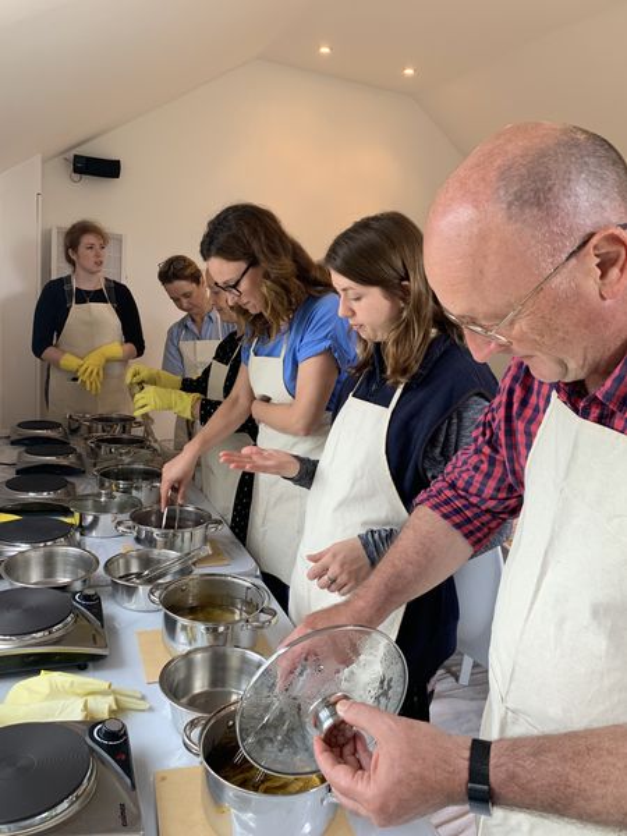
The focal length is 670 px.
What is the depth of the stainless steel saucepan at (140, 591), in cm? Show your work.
Edge pixels: (103, 570), (192, 570)
Physical size: about 17.6 cm
Size in the image = 192 - 103 = 89 px
Distance = focal length * physical size / size in the image = 670 * 17.6 / 89 = 132.5 cm
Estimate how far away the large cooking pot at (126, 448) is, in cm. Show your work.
Edge pixels: (88, 448), (152, 446)
Physical size: about 22.0 cm
Size in the image = sqrt((152 - 88)^2 + (448 - 446)^2) = 64 px
Distance = focal length * physical size / size in the image = 670 * 22.0 / 64 = 230.3 cm
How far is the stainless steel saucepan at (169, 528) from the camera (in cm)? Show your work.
Edge pixels: (117, 531), (223, 524)
Physical size: about 23.0 cm
Size in the image = sqrt((223 - 117)^2 + (531 - 524)^2) = 106 px
Distance = focal length * physical size / size in the image = 670 * 23.0 / 106 = 145.4 cm
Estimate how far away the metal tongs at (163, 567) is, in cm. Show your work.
Edge pixels: (122, 582), (210, 550)
Physical size: about 18.4 cm
Size in the image = sqrt((210 - 122)^2 + (582 - 550)^2) = 94 px
Distance = focal length * physical size / size in the image = 670 * 18.4 / 94 = 131.1 cm
